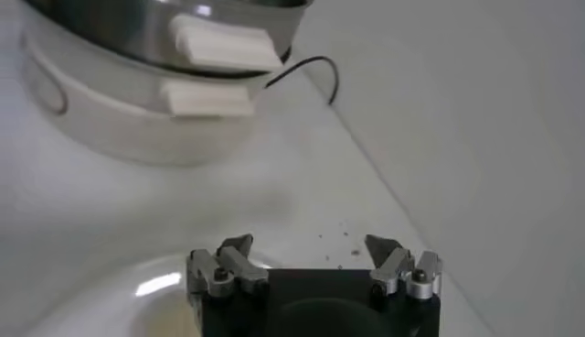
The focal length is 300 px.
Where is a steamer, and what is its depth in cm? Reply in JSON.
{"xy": [137, 83], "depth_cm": 26.3}
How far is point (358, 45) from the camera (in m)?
0.581
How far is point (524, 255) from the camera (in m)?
0.384
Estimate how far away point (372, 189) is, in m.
0.512
